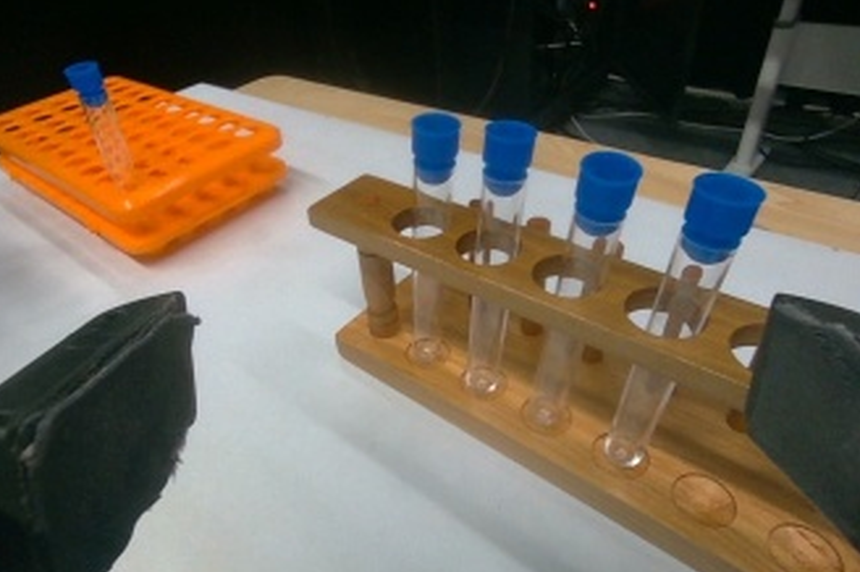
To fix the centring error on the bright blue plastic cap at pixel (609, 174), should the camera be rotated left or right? right
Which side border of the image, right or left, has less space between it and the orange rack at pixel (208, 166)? left
